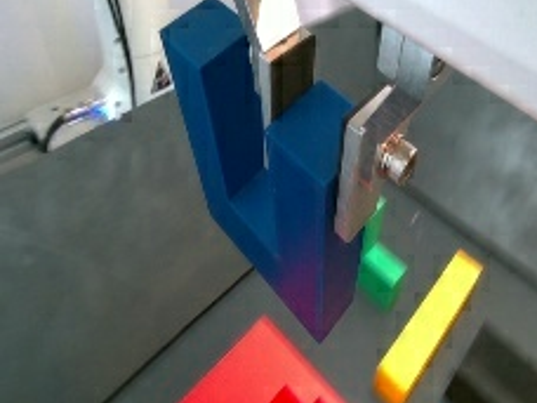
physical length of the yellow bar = 20.9 cm
